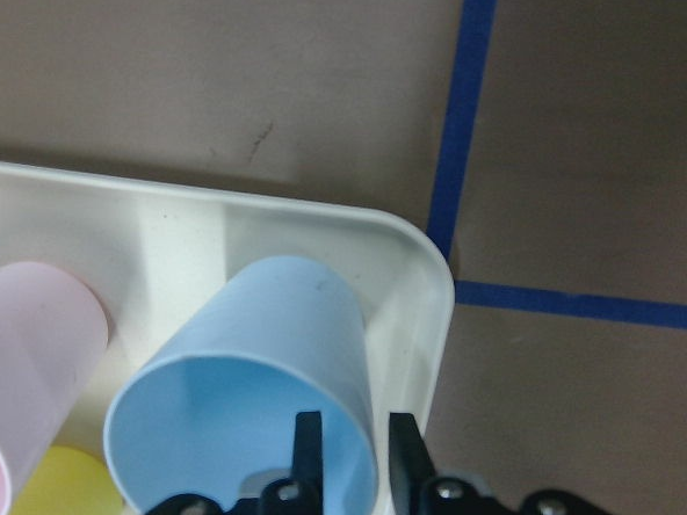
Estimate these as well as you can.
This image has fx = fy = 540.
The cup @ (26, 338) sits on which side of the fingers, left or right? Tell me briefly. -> To center on the cup @ (26, 338), the arm must translate left.
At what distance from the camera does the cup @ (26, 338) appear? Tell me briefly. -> Looking through the camera, the cup @ (26, 338) is about 181mm away.
